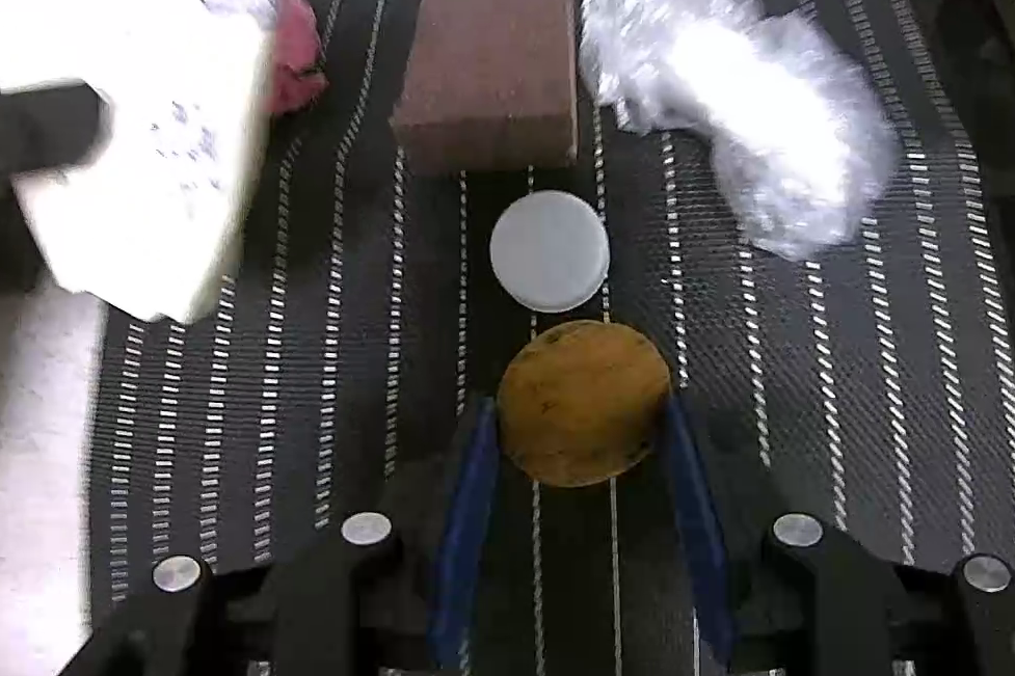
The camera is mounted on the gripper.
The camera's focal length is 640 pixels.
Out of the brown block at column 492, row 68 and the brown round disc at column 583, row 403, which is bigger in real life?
The brown block.
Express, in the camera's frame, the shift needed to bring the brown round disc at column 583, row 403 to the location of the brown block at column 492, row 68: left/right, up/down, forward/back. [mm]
Left: 25 millimetres, then up: 80 millimetres, then forward: 58 millimetres.
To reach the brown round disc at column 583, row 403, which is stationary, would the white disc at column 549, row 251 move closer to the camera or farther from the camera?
Closer.
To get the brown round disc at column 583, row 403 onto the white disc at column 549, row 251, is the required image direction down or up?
Up.
